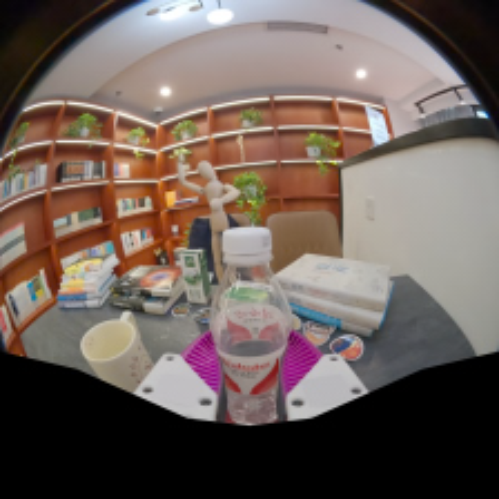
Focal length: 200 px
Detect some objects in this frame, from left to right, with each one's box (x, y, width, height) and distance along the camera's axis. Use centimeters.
1. wooden bookshelf: [0, 96, 372, 207]; 209.9 cm
2. white mug: [80, 312, 74, 80]; 20.1 cm
3. stacked book: [109, 265, 76, 49]; 45.2 cm
4. green potted plant: [172, 120, 26, 20]; 206.3 cm
5. wooden mannequin figure: [178, 160, 63, 123]; 37.2 cm
6. green white box: [180, 250, 32, 55]; 43.3 cm
7. green potted plant: [234, 172, 33, 53]; 216.9 cm
8. green potted plant: [241, 107, 22, 20]; 192.7 cm
9. brown chair: [267, 212, 76, 60]; 97.7 cm
10. stacked book: [276, 254, 116, 82]; 29.6 cm
11. thick white book: [276, 254, 114, 58]; 32.0 cm
12. green potted plant: [305, 131, 36, 43]; 186.2 cm
13. round sticker: [330, 334, 33, 27]; 26.6 cm

